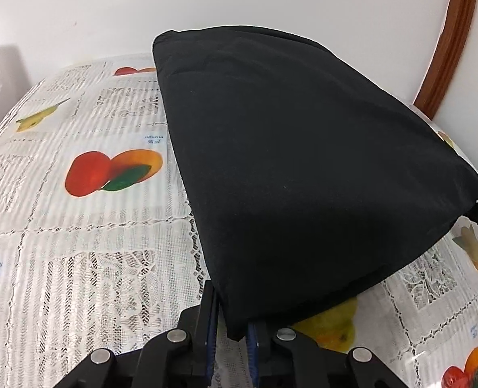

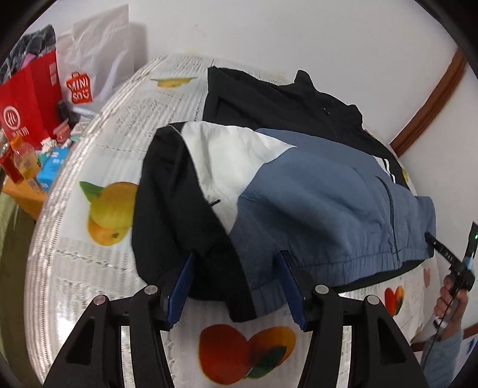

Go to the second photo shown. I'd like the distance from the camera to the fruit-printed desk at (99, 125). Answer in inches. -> 6.8 inches
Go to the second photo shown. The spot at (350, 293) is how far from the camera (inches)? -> 6.2 inches
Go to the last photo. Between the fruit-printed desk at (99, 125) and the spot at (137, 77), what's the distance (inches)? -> 6.1 inches
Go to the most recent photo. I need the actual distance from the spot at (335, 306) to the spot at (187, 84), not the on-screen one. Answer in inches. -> 13.4 inches
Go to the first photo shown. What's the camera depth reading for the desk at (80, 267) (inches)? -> 4.9 inches
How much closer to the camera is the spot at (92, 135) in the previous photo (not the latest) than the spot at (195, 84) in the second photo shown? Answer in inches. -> 1.8 inches
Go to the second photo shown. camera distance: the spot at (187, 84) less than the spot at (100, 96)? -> yes
